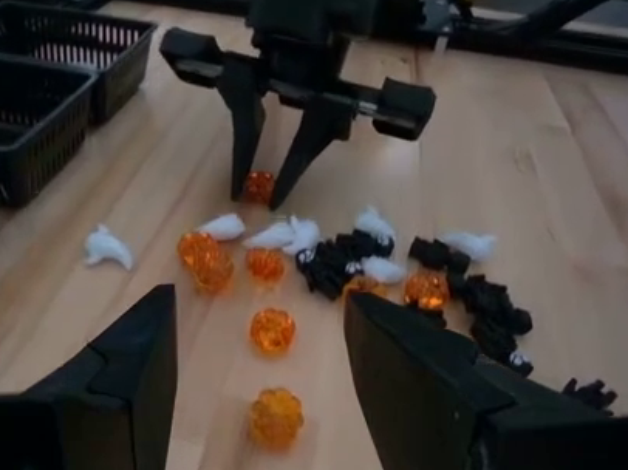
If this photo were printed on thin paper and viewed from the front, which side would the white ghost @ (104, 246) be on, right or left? left
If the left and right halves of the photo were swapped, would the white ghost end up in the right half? yes
